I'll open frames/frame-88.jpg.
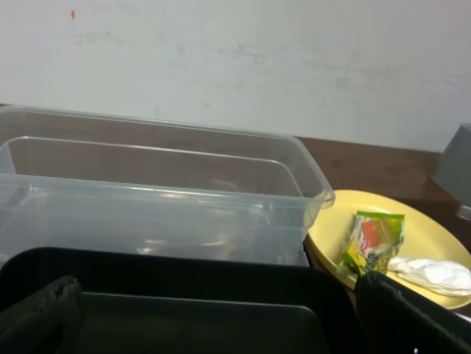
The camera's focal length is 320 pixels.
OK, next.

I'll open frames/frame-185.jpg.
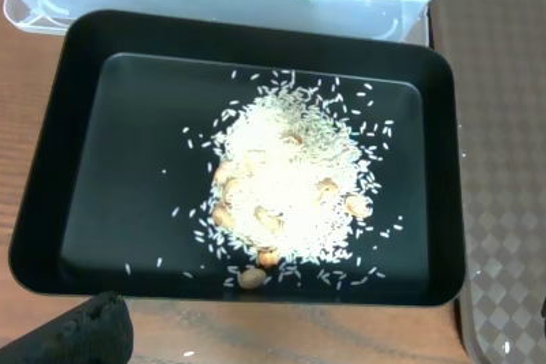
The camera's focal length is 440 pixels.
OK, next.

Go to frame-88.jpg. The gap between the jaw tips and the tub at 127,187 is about 15.6 cm.
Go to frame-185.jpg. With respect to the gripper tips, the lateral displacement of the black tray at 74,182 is 17.5 cm left.
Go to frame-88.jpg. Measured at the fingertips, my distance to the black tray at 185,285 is 19.0 cm.
